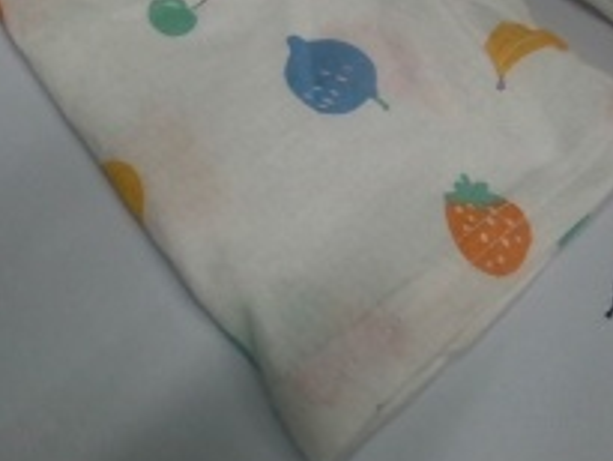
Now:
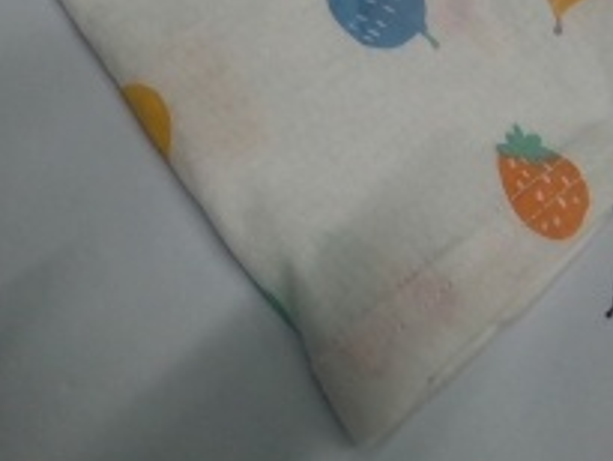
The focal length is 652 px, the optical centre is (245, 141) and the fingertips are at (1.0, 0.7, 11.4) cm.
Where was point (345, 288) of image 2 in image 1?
[300, 328]
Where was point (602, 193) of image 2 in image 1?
[545, 231]
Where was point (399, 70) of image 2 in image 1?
[352, 132]
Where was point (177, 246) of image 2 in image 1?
[151, 299]
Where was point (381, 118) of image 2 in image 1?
[335, 176]
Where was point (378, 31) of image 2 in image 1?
[332, 99]
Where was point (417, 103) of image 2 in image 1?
[368, 160]
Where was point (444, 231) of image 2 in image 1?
[394, 274]
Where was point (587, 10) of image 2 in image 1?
[529, 66]
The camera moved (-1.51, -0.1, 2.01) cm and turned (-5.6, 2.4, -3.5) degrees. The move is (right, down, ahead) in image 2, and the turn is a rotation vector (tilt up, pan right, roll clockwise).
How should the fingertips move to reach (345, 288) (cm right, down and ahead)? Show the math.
In image 1: (300, 328)
Lens distortion: small
With the camera's turn undone = (300, 328) rotated by (5.6, -2.4, 3.5) degrees = (262, 262)
Shift in x = 262 − 345 = -83 px
Pixels from centre = 262 − 245 = 17 px
Depth = (focal length × move right − pixels from centre × move ahead) ÷ shift = (652 × (-1.51) − 17 × 2.01) ÷ (-83) = (-984.52 − 34.17) ÷ (-83) = -1018.69 ÷ (-83) = 12.3 cm
Right of the camera = (x − centre x) × depth ÷ focal length = (345 − 245) × 12.3 ÷ 652 = 1.9 cm
Down from the camera = (y − centre y) × depth ÷ focal length = (288 − 141) × 12.3 ÷ 652 = 2.8 cm
From the fingertips = (right, down, depth) − fingertips = (1.9, 2.8, 12.3) − (1.0, 0.7, 11.4) = (0.9, 2.1, 0.9) cm
If I closed now, would that point be between the fingertips? no
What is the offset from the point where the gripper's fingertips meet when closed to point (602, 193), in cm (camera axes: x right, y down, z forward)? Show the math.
In image 1: (545, 231)
Lens distortion: small
With the camera's turn undone = (545, 231) rotated by (5.6, -2.4, 3.5) degrees = (506, 182)
Shift in x = 506 − 602 = -96 px
Pixels from centre = 506 − 245 = 261 px
Depth = (focal length × move right − pixels from centre × move ahead) ÷ shift = (652 × (-1.51) − 261 × 2.01) ÷ (-96) = (-984.52 − 524.61) ÷ (-96) = -1509.13 ÷ (-96) = 15.7 cm
Right of the camera = (x − centre x) × depth ÷ focal length = (602 − 245) × 15.7 ÷ 652 = 8.6 cm
Down from the camera = (y − centre y) × depth ÷ focal length = (193 − 141) × 15.7 ÷ 652 = 1.3 cm
From the fingertips = (right, down, depth) − fingertips = (8.6, 1.3, 15.7) − (1.0, 0.7, 11.4) = (7.6, 0.6, 4.3) cm
If I closed now, would that point be between the fingertips? no
